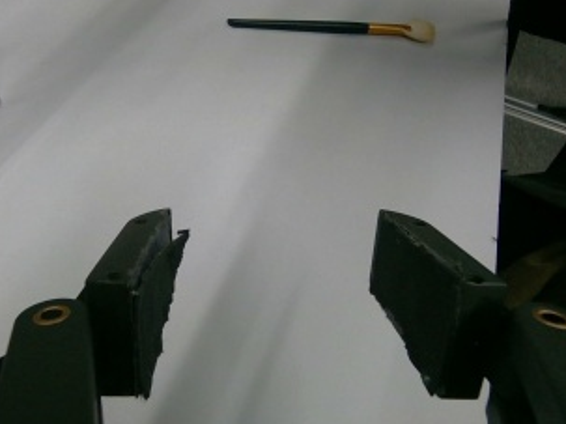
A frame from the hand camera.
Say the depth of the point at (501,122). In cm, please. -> 29.5 cm
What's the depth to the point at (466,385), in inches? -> 3.1 in
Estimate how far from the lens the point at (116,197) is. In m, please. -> 0.207 m
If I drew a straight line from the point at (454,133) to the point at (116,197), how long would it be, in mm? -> 218 mm
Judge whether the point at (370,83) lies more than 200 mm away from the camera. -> Yes
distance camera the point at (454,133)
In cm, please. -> 28.0 cm
